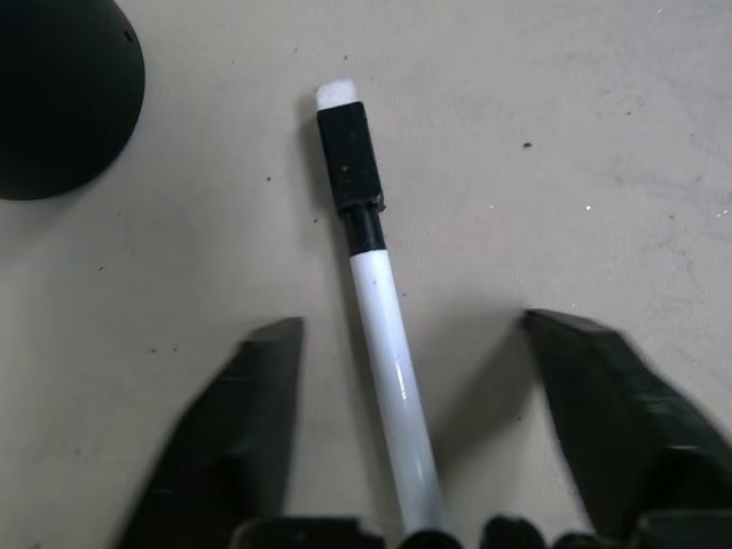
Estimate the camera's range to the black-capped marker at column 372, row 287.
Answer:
10.4 centimeters
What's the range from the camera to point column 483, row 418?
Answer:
10.9 centimeters
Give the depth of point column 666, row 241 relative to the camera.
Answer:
11.9 centimeters
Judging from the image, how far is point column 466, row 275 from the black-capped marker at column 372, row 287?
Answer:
2.7 centimeters
